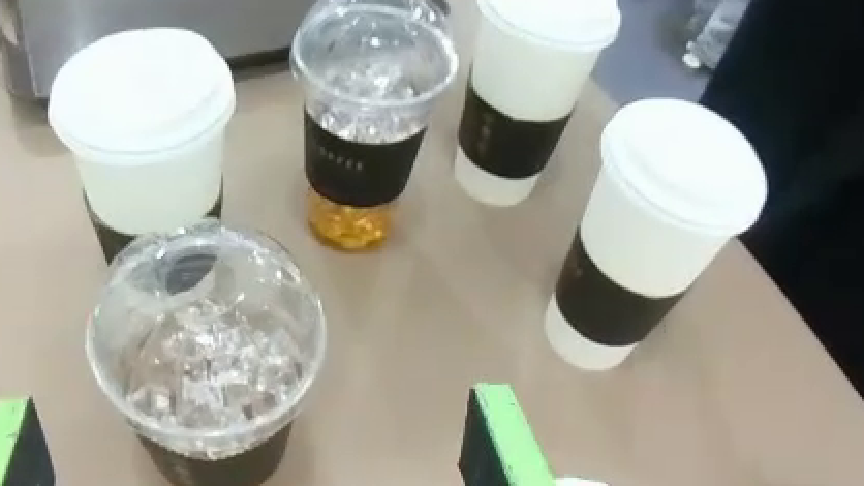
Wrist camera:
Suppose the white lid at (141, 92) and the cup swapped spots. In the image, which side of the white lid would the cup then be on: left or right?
Left.
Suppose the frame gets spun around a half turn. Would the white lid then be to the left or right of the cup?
Right.
